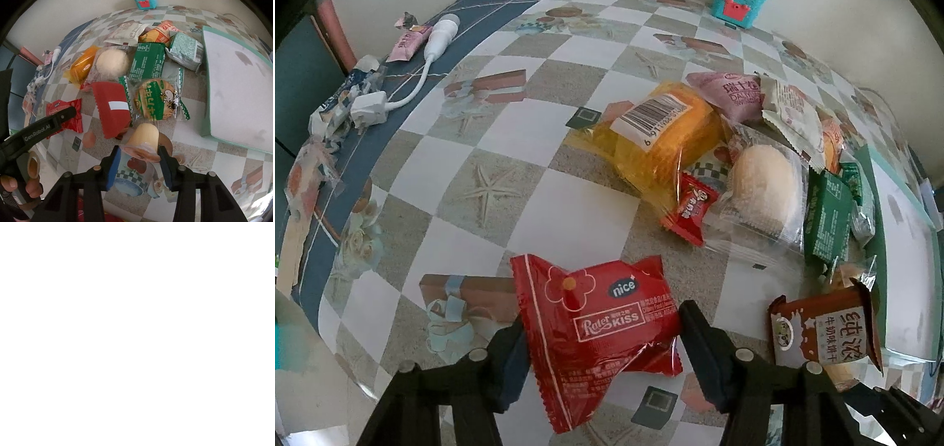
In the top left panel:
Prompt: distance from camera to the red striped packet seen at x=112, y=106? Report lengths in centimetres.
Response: 8.1 cm.

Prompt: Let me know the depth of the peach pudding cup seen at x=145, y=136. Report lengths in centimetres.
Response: 10.6 cm.

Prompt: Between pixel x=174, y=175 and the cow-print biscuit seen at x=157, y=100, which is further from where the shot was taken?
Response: The cow-print biscuit seen at x=157, y=100.

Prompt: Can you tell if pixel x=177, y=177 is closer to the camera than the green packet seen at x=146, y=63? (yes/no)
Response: Yes.

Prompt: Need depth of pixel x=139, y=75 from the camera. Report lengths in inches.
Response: 5.3 in.

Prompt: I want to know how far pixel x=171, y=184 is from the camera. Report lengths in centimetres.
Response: 6.3 cm.

